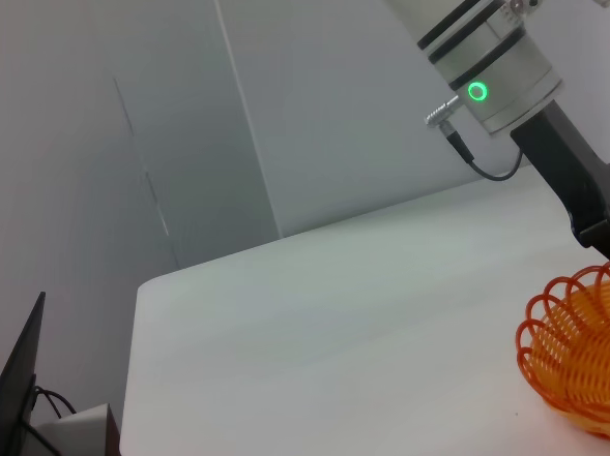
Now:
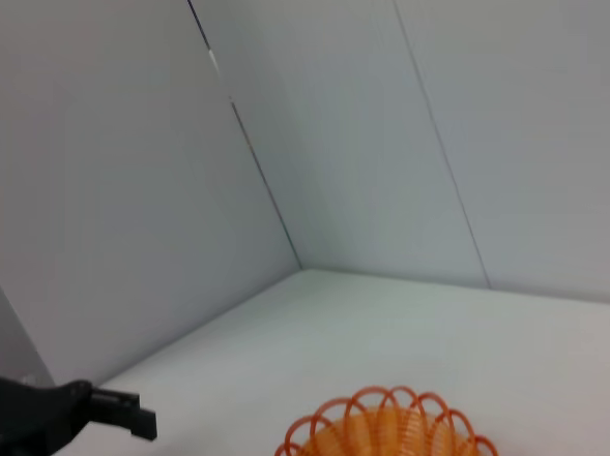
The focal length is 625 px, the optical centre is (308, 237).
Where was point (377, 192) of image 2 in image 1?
out of view
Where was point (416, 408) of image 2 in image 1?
out of view
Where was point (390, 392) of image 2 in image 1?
out of view
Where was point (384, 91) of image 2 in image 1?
out of view
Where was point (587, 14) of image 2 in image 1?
out of view
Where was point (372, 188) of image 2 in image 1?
out of view
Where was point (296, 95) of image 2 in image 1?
out of view
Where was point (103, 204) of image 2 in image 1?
[353, 49]
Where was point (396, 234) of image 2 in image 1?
out of view
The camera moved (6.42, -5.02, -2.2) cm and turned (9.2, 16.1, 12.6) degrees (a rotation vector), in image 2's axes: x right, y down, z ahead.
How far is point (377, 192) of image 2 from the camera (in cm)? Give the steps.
Same point in image 1: out of view, so can't triangulate
Depth by eye ≈ 75.3 cm
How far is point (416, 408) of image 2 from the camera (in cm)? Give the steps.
Same point in image 1: out of view, so can't triangulate
Depth by eye ≈ 43.6 cm
